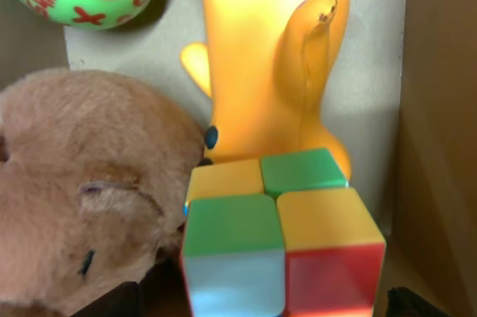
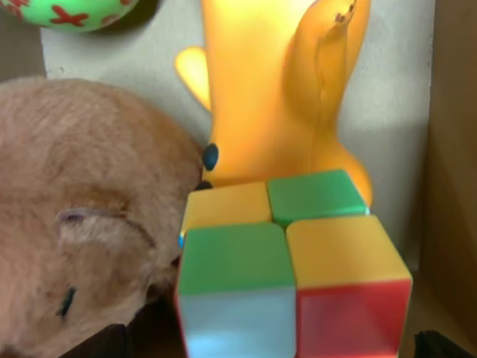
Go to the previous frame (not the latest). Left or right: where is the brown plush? Left
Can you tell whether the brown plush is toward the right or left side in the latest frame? Left
